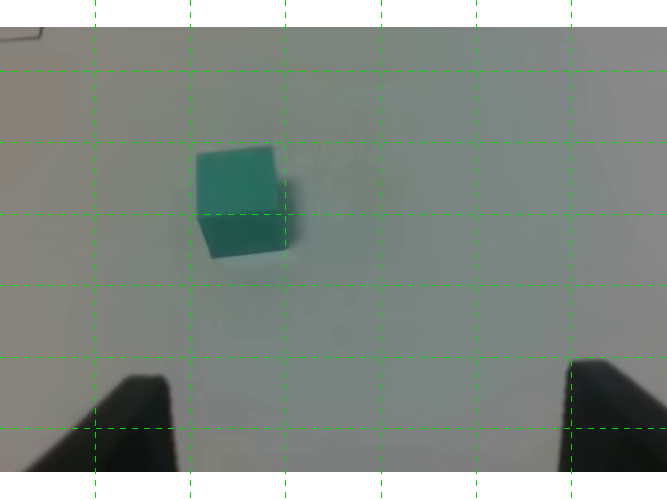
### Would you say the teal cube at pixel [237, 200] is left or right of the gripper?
left

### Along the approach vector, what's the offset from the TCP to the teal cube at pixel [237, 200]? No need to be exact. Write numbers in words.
twenty centimetres

